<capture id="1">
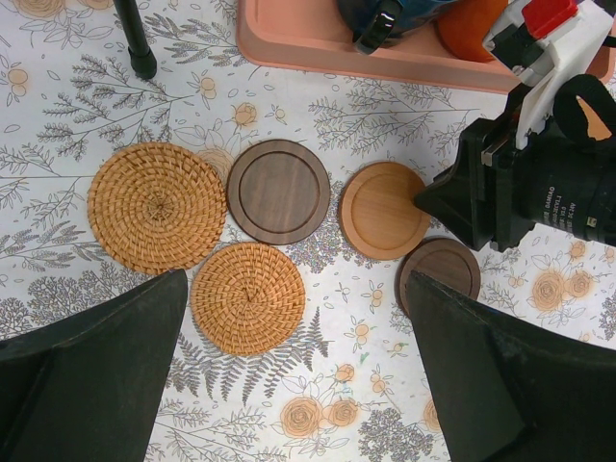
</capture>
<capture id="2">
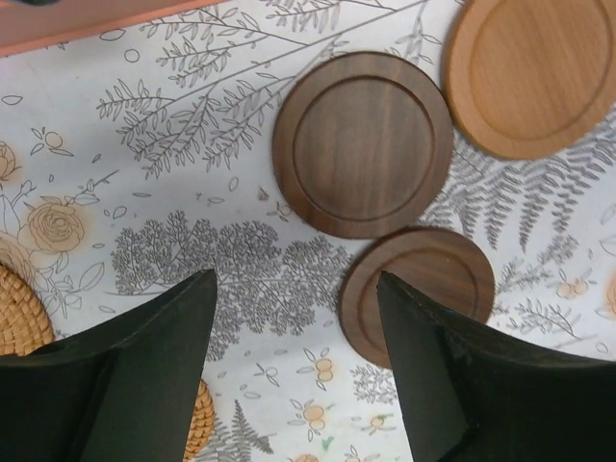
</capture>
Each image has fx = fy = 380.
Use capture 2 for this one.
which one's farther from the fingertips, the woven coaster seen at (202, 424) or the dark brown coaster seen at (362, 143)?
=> The woven coaster.
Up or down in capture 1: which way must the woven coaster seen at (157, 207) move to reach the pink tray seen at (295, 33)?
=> Up.
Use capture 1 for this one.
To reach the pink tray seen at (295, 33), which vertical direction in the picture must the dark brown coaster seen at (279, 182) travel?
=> Up.
